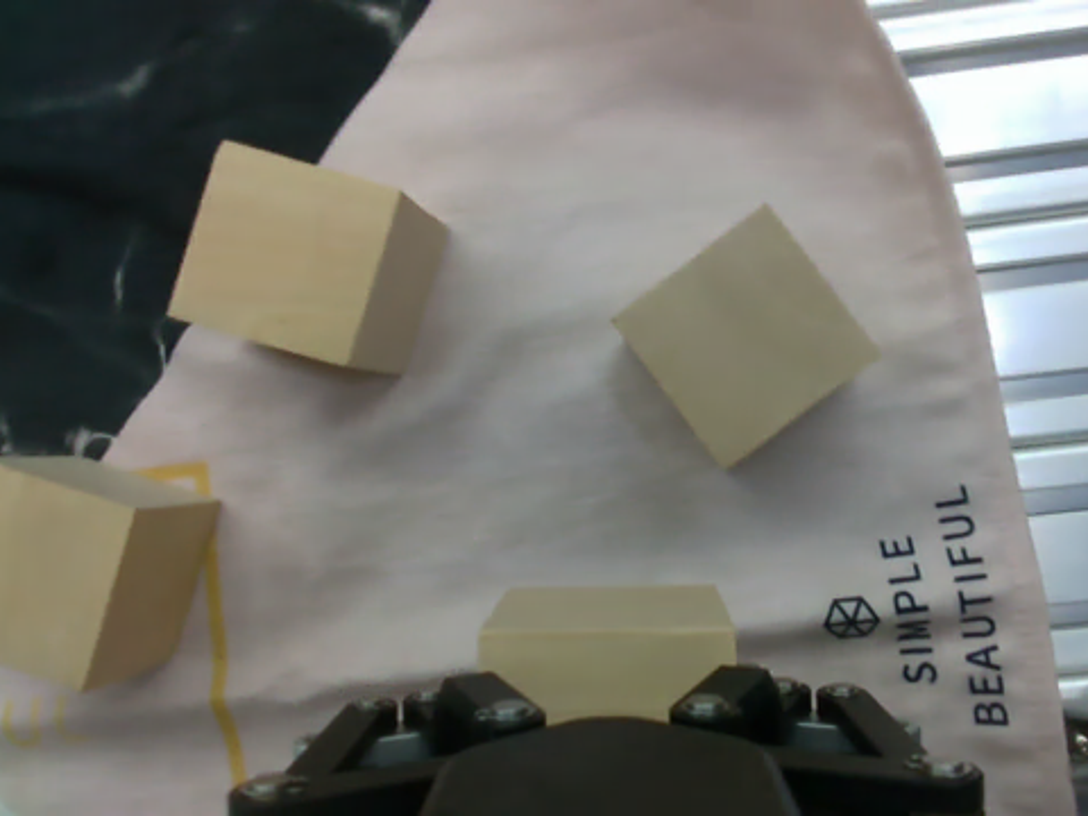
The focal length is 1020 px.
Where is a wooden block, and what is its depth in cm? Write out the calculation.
Position in the image: (742, 332)
Opposite edges: (669, 395), (824, 280)
Span in the image = √((824 - 669)² + (395 - 280)²) = 193 px
Actual span ≈ 5.8 cm
Depth = focal length · actual span / span in the image = 1020 · 5.8 / 193 = 30.7 cm
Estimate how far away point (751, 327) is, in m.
0.309
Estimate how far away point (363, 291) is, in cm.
31.9
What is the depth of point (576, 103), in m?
0.376
